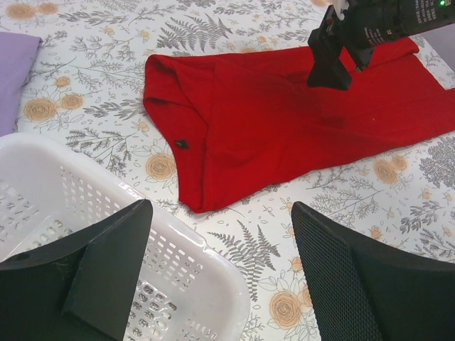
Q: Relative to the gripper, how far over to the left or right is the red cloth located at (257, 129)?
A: About 0.054 m to the right.
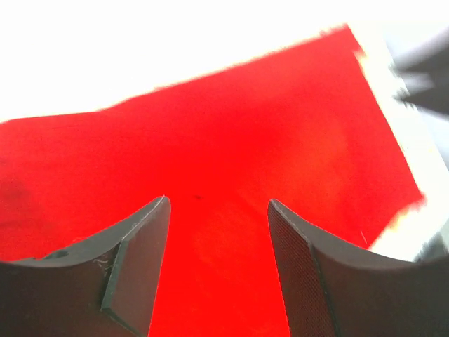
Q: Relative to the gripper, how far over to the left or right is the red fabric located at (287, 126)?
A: About 0.103 m to the right.
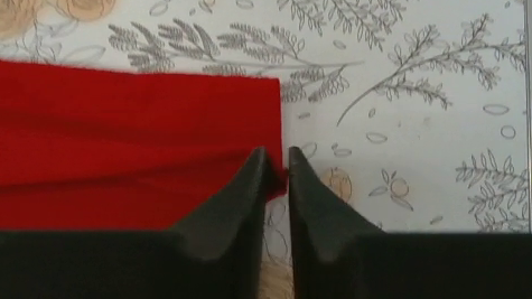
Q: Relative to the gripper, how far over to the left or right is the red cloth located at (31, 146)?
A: About 0.102 m to the left.
